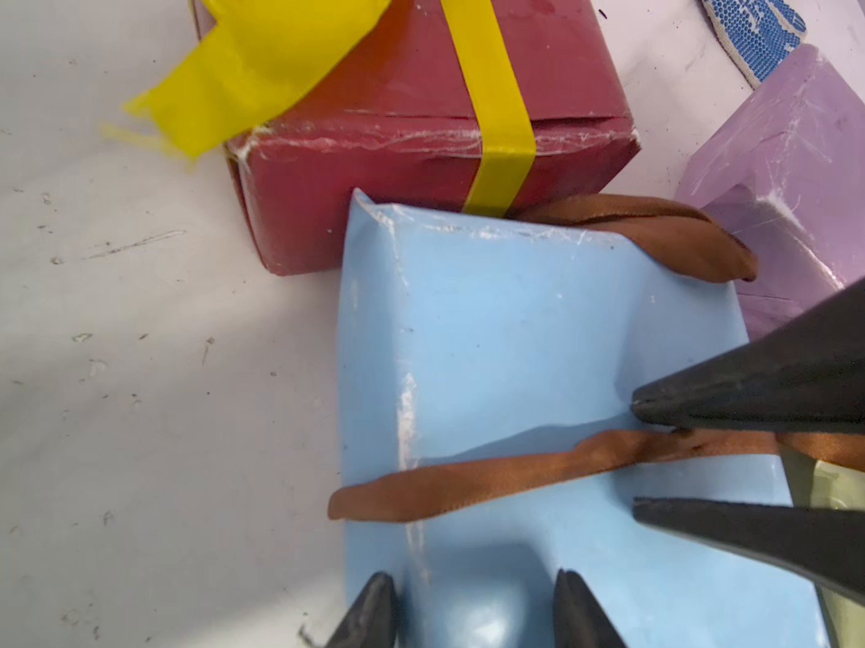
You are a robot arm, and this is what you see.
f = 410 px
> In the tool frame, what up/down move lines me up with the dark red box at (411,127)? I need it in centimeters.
The up/down offset of the dark red box at (411,127) from the tool axis, in gripper coordinates, is 9.1 centimeters up.
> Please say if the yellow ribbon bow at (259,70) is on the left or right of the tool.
I'd say left.
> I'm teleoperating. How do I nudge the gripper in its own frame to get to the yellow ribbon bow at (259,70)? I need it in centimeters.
Move the gripper 4.8 centimeters left, 10.1 centimeters up and 4.5 centimeters forward.
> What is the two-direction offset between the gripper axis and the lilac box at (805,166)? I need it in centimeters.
The alignment correction needed for the lilac box at (805,166) in the gripper's frame is 14.6 centimeters right and 7.8 centimeters up.
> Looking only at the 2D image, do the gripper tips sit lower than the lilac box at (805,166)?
Yes.
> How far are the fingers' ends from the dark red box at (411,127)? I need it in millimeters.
Looks like 114 millimeters.
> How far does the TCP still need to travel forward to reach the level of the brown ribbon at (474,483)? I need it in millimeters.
8 millimeters more.
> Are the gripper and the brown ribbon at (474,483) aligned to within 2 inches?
yes
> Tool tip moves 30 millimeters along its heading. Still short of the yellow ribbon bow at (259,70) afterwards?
yes
